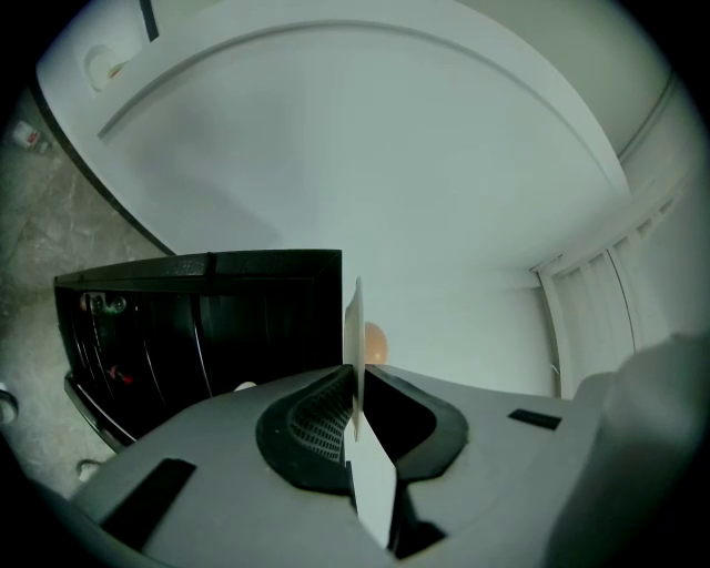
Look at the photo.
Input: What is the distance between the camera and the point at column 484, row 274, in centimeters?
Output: 102cm
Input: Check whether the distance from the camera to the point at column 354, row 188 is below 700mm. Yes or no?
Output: yes
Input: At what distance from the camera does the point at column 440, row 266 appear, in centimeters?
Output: 100cm
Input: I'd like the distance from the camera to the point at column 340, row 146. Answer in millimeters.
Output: 422mm
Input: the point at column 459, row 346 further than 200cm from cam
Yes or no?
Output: no
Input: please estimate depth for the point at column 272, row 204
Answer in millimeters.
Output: 547mm
